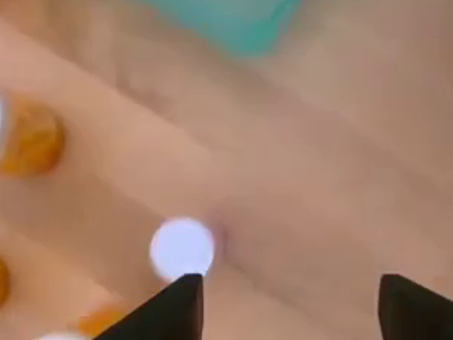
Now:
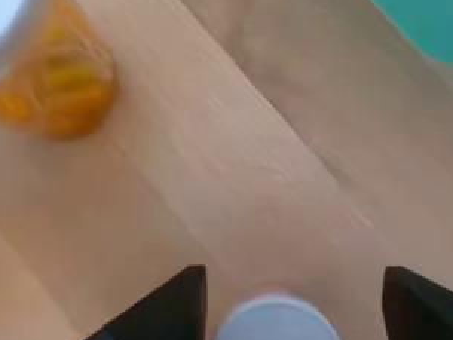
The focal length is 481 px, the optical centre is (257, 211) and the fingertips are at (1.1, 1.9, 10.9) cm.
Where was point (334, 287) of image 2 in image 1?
[232, 214]
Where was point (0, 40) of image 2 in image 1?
out of view
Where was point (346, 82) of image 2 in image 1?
[196, 86]
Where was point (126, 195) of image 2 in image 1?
[92, 194]
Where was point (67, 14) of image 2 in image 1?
[20, 106]
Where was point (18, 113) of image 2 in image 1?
[13, 168]
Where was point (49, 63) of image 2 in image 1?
[20, 136]
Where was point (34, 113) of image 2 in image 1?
[19, 165]
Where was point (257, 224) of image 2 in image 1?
[173, 188]
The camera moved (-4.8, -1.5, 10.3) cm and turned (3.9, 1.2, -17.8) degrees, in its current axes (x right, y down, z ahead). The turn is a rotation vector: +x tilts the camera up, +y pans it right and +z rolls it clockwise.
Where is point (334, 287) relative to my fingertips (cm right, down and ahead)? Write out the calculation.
Match in image 1: (232, 214)
Lens distortion: small
Corrected for the turn = (232, 214) rotated by (-3.9, -1.2, 17.8) degrees = (217, 237)
Parallax in x = 217 − 334 = -117 px
Pixels from centre = 217 − 257 = -40 px
Depth = (focal length × move right − pixels from centre × move ahead) ÷ parallax = (481 × (-4.8) − (-40) × 10.3) ÷ (-117) = (-2308.8 − (-412)) ÷ (-117) = -1896.8 ÷ (-117) = 16.2 cm
Right of the camera = (x − centre x) × depth ÷ focal length = (334 − 257) × 16.2 ÷ 481 = 2.6 cm
Down from the camera = (y − centre y) × depth ÷ focal length = (287 − 211) × 16.2 ÷ 481 = 2.6 cm
From the fingertips = (right, down, depth) − fingertips = (2.6, 2.6, 16.2) − (1.1, 1.9, 10.9) = (1.5, 0.7, 5.3) cm
Between the fingers? no
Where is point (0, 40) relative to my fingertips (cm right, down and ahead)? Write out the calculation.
Match in image 1: out of view, so can't triangulate
Estimated depth ≈ 9.4 cm
Right of the camera = (x − centre x) × depth ÷ focal length = (0 − 257) × 9.4 ÷ 481 = -5.0 cm
Down from the camera = (y − centre y) × depth ÷ focal length = (40 − 211) × 9.4 ÷ 481 = -3.3 cm
From the fingertips = (right, down, depth) − fingertips = (-5.0, -3.3, 9.4) − (1.1, 1.9, 10.9) = (-6.1, -5.2, -1.5) cm
Between the fingers? no
